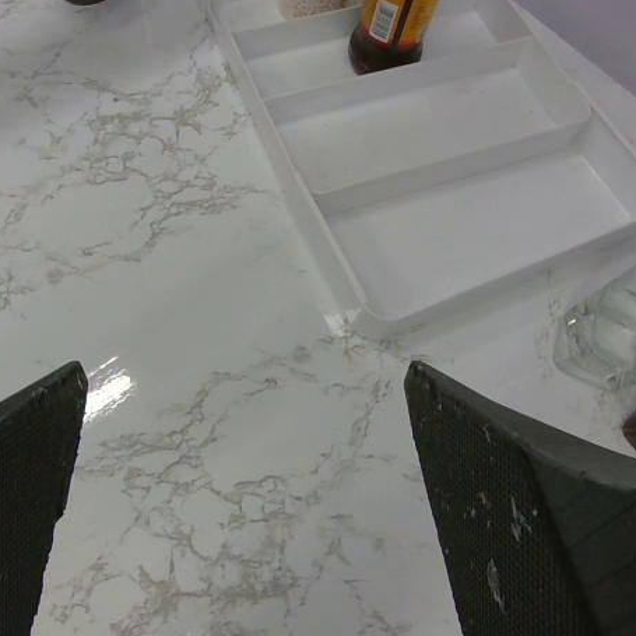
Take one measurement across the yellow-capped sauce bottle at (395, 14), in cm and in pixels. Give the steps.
Physical size ~ 5.5 cm
Edge pixels: (363, 4), (427, 25)
Size in the image = sqrt((427 - 363)**2 + (25 - 4)**2) = 67 px
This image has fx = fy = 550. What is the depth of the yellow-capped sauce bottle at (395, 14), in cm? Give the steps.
Depth = focal length * physical size / size in the image = 550 * 5.5 / 67 = 45.1 cm
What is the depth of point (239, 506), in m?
0.354
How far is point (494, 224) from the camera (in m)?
0.445
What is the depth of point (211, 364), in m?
0.391
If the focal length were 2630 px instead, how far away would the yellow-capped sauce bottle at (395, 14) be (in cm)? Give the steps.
Depth = focal length * physical size / size in the image = 2630 * 5.5 / 67 = 215.9 cm
